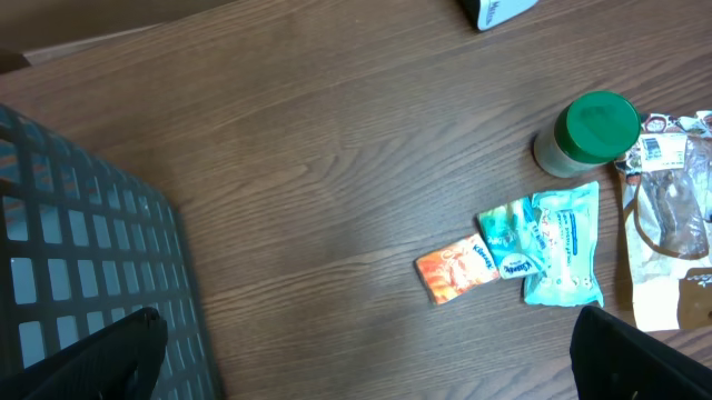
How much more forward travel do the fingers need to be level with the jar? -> 10.0 inches
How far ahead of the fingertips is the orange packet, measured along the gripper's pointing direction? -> 9.2 inches
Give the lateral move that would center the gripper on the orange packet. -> 4.1 inches to the right
